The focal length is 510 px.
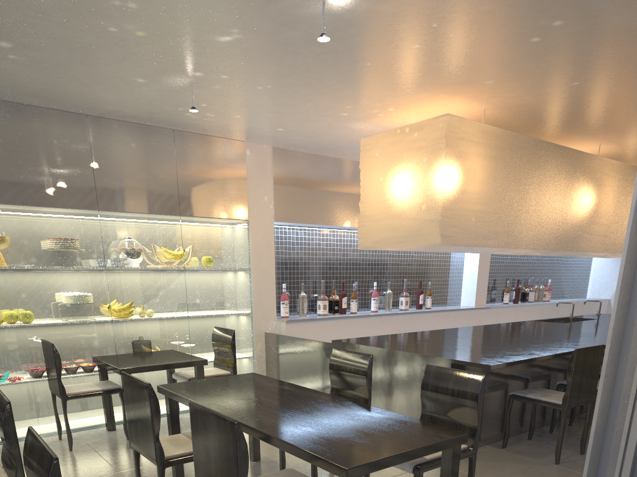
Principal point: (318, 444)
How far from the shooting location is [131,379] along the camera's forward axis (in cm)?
127

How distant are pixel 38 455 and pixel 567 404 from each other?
5.34 feet

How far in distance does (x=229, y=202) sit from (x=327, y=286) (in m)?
0.81

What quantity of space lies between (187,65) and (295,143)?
99 cm

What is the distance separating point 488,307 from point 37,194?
9.35 feet

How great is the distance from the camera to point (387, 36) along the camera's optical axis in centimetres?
130

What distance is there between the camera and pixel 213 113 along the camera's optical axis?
1.93 m

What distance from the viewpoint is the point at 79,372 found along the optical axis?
7.11ft

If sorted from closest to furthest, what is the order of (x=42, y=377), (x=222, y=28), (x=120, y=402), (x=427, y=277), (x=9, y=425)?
(x=9, y=425), (x=222, y=28), (x=42, y=377), (x=120, y=402), (x=427, y=277)

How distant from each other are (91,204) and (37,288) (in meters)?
0.40

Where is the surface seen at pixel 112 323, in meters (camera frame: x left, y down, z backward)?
(0.88, -0.52, -2.20)

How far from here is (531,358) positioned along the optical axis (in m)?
1.79

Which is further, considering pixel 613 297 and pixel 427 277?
pixel 613 297

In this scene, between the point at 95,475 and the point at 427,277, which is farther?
the point at 427,277

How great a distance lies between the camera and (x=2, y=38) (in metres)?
1.31

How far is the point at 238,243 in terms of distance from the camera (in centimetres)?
246

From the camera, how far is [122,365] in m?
1.95

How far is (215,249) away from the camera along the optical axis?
2.40 metres

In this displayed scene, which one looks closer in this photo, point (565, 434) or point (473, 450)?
point (473, 450)

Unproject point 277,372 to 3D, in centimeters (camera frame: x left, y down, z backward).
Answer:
(21, -37, -266)

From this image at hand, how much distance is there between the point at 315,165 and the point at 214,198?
62 cm

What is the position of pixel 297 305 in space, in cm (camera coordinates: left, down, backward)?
(12, -79, -291)

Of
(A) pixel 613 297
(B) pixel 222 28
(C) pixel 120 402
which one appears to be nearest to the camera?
(B) pixel 222 28
